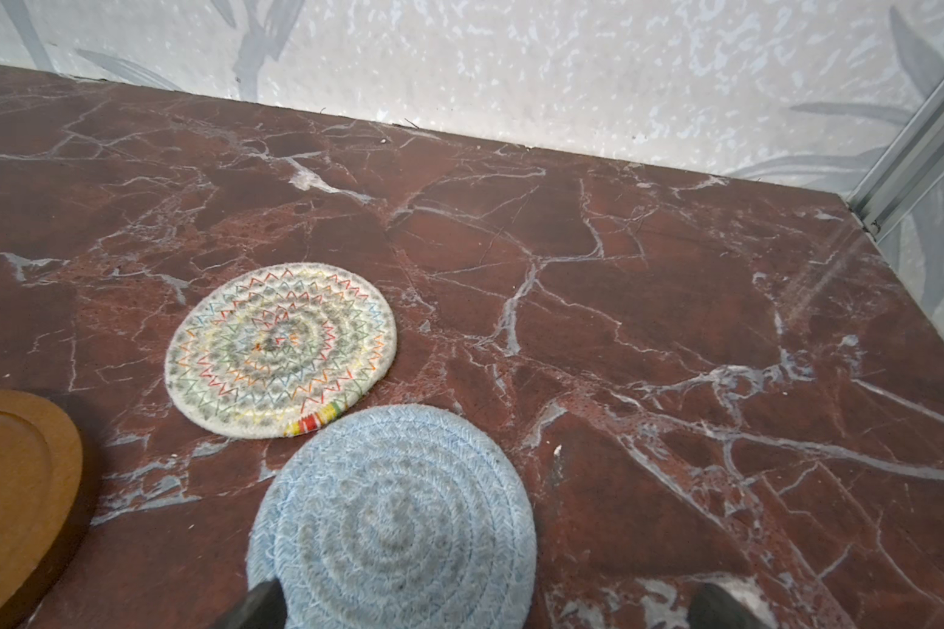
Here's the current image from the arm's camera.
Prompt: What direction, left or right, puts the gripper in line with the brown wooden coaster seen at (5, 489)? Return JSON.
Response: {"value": "left"}

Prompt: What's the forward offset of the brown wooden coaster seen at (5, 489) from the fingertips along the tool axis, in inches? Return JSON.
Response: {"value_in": 2.1}

